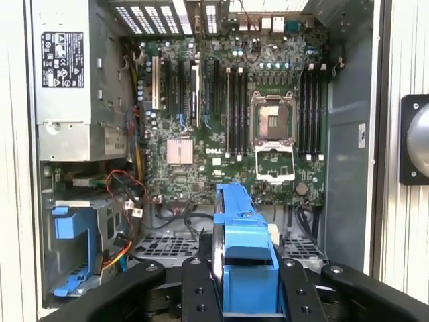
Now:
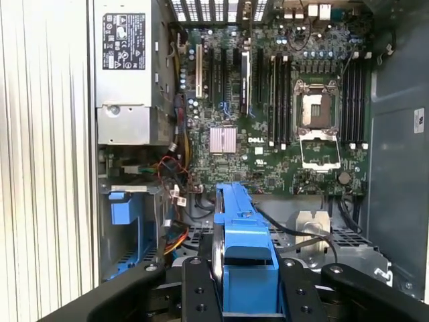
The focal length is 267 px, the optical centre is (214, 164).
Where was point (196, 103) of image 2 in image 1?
[153, 115]
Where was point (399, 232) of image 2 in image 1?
[347, 245]
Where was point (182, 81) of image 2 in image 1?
[140, 93]
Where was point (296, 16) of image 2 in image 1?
[251, 28]
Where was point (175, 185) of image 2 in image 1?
[130, 197]
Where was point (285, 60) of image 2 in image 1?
[240, 71]
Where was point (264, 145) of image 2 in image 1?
[222, 156]
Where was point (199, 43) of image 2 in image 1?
[156, 55]
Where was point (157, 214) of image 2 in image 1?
[102, 228]
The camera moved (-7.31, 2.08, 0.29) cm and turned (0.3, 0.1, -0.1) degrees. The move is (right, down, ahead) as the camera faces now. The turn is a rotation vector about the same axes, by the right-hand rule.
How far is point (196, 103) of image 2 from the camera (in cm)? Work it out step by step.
Same point in image 1: (153, 115)
Lens distortion: small
With the camera's turn undone = (153, 115) rotated by (-0.3, -0.1, 0.1) degrees = (153, 116)
Shift in x = 153 − 196 = -43 px
Pixels from centre = 153 − 214 = -61 px
Depth = (focal length × move right − pixels from centre × move ahead) ÷ shift = (267 × (-7.31) − (-61) × 0.29) ÷ (-43) = (-1951.77 − (-17.69)) ÷ (-43) = -1934.08 ÷ (-43) = 45.0 cm
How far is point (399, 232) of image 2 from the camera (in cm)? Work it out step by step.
Same point in image 1: (347, 245)
Lens distortion: small
With the camera's turn undone = (347, 245) rotated by (-0.3, -0.1, 0.1) degrees = (346, 247)
Shift in x = 346 − 399 = -53 px
Pixels from centre = 346 − 214 = 132 px
Depth = (focal length × move right − pixels from centre × move ahead) ÷ shift = (267 × (-7.31) − 132 × 0.29) ÷ (-53) = (-1951.77 − 38.28) ÷ (-53) = -1990.05 ÷ (-53) = 37.5 cm
